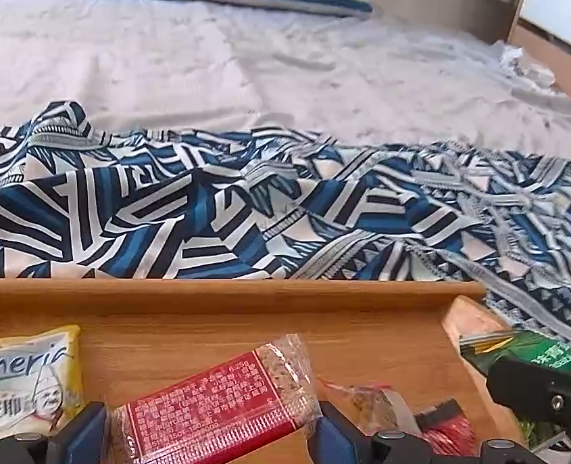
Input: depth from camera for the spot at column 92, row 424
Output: 113 mm
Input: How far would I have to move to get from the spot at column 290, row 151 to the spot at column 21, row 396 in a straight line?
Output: 329 mm
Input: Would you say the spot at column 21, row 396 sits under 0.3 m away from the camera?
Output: Yep
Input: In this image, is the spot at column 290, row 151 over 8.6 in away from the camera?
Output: Yep
